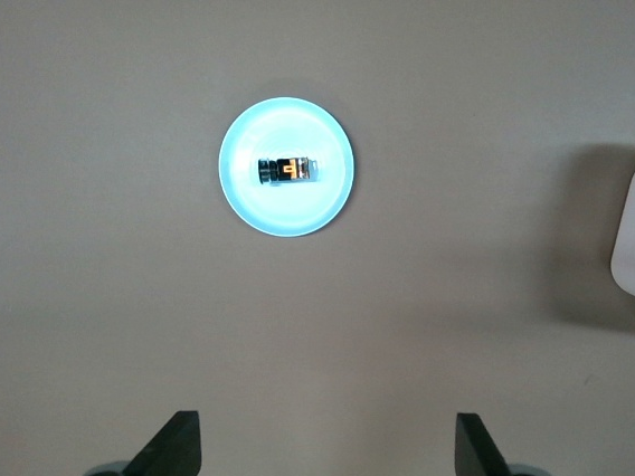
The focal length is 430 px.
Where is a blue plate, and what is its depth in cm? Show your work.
Pixel: (283, 127)
Edge pixels: (286, 97), (286, 236)
Apparent span = 236 - 97 = 139 px
Actual span: about 18.4 cm
Depth = focal length * actual span / apparent span = 430 * 18.4 / 139 = 56.9 cm
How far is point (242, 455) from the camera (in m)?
0.683
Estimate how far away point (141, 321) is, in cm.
64.9
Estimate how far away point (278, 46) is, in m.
0.573
